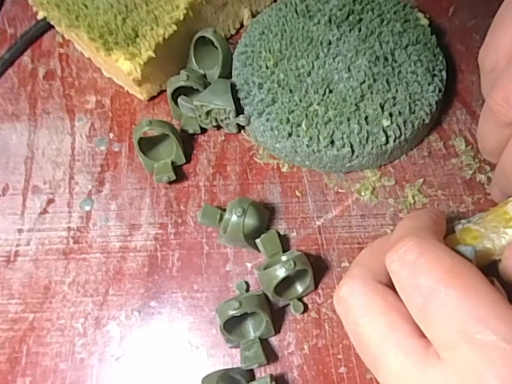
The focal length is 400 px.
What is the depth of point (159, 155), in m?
0.18
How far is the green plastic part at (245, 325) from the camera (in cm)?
15.8
